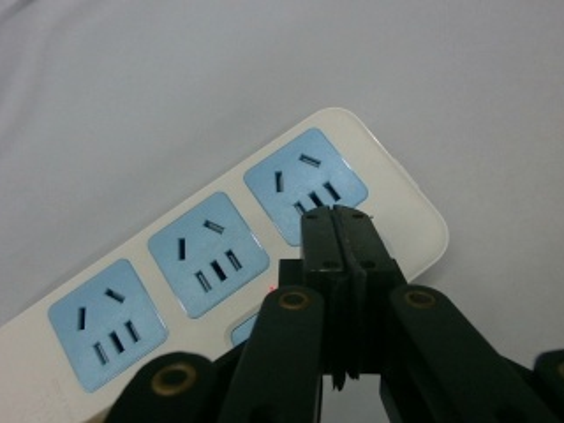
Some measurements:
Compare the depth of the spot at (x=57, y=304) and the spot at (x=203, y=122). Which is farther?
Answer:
the spot at (x=203, y=122)
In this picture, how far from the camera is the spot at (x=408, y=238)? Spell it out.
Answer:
thirteen centimetres
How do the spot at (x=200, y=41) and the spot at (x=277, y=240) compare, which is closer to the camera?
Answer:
the spot at (x=277, y=240)
